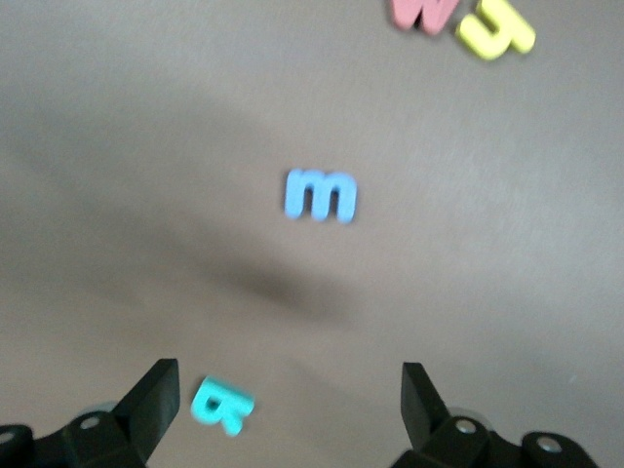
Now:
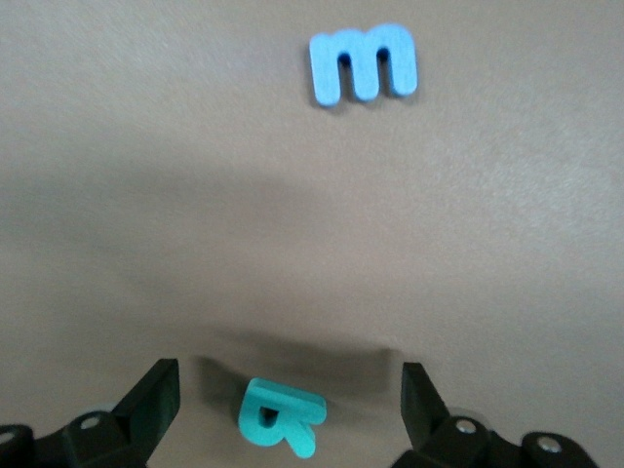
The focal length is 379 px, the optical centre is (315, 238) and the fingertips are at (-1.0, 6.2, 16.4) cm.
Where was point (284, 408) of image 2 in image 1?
[225, 400]
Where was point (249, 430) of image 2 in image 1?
[197, 412]
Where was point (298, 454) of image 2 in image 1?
[228, 432]
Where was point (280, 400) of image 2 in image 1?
[223, 394]
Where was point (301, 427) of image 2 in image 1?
[234, 414]
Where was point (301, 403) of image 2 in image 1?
[237, 398]
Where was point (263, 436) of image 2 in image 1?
[206, 417]
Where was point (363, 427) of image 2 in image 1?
[277, 417]
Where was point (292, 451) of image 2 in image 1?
[224, 429]
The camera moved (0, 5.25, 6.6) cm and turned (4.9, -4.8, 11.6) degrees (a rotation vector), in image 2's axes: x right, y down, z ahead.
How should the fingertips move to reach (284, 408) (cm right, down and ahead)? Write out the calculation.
In image 1: (225, 400)
Lens distortion: small
With the camera's turn undone = (225, 400) rotated by (-4.9, 4.8, -11.6) degrees = (293, 450)
Parallax in y = 450 - 408 = 42 px
Pixels from centre = 450 - 238 = 212 px
Depth = (focal length * move down - pixels from centre * move ahead) / parallax = (379 * 5.25 - 212 * 6.6) / 42 = (1989.75 - 1399.2) / 42 = 590.55 / 42 = 14.1 cm
Right of the camera = (x - centre x) * depth / focal length = (284 - 315) * 14.1 / 379 = -1.2 cm
Down from the camera = (y - centre y) * depth / focal length = (408 - 238) * 14.1 / 379 = 6.3 cm
Offset = (right, down, depth) - fingertips = (-1.2, 6.3, 14.1) - (-1.0, 6.2, 16.4) = (-0.2, 0.1, -2.3) cm
If I closed now, would that point be between the fingertips? yes
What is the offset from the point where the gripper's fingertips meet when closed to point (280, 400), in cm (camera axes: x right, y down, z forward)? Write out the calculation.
In image 1: (223, 394)
Lens distortion: small
With the camera's turn undone = (223, 394) rotated by (-4.9, 4.8, -11.6) degrees = (290, 444)
Parallax in y = 444 - 400 = 44 px
Pixels from centre = 444 - 238 = 206 px
Depth = (focal length * move down - pixels from centre * move ahead) / parallax = (379 * 5.25 - 206 * 6.6) / 44 = (1989.75 - 1359.6) / 44 = 630.15 / 44 = 14.3 cm
Right of the camera = (x - centre x) * depth / focal length = (280 - 315) * 14.3 / 379 = -1.3 cm
Down from the camera = (y - centre y) * depth / focal length = (400 - 238) * 14.3 / 379 = 6.1 cm
Offset = (right, down, depth) - fingertips = (-1.3, 6.1, 14.3) - (-1.0, 6.2, 16.4) = (-0.3, -0.1, -2.1) cm
If I closed now, would that point be between the fingertips? yes
